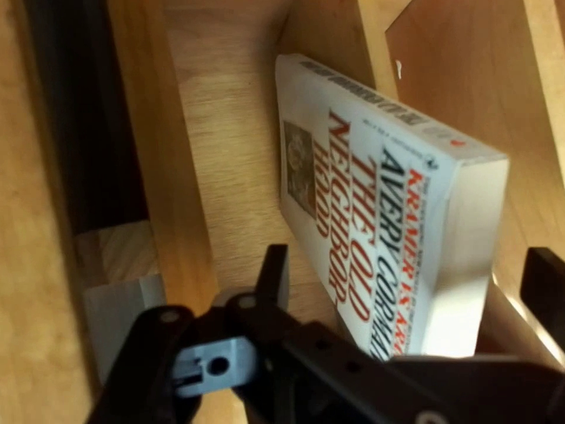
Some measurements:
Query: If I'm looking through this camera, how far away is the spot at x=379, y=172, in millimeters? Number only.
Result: 149
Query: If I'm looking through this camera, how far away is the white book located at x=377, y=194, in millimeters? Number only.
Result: 154
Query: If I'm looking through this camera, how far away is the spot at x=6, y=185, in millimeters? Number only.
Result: 92
